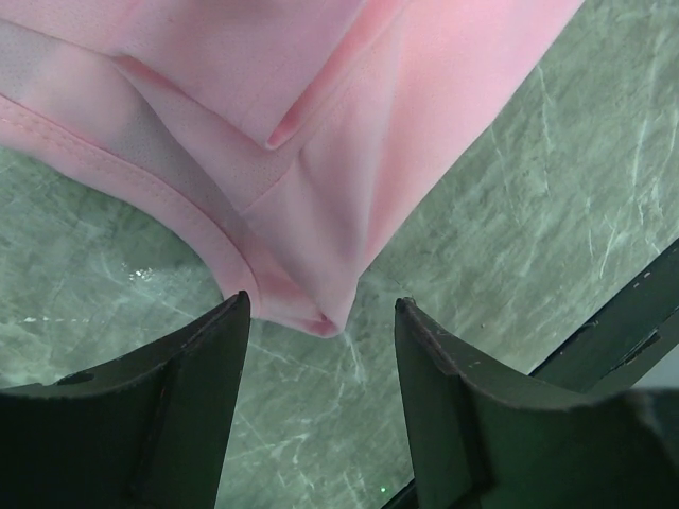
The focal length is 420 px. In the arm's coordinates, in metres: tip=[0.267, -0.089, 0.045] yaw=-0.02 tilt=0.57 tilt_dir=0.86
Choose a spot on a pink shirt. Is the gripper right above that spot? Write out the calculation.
Pink shirt: at (350, 139)
Going straight down, the gripper lands at: (304, 281)
Gap right in the image ≈ 0.017 m
Gap up in the image ≈ 0.055 m
Image right, in the arm's axes = (cos(yaw), sin(yaw)) = (cos(-0.02), sin(-0.02)) = (1.000, -0.020)
Image up, in the arm's axes = (-sin(yaw), cos(yaw)) = (0.020, 1.000)
Move = gap right × image right + gap up × image up = 0.017 × (1.000, -0.020) + 0.055 × (0.020, 1.000) = (0.018, 0.055) m
New position = tip + move = (0.267, -0.089) + (0.018, 0.055) = (0.285, -0.034) m
Length of the move = √(0.018² + 0.055²) = 0.058 m
Lined up (within 0.02 m)? 0.058 ≥ 0.02, so no
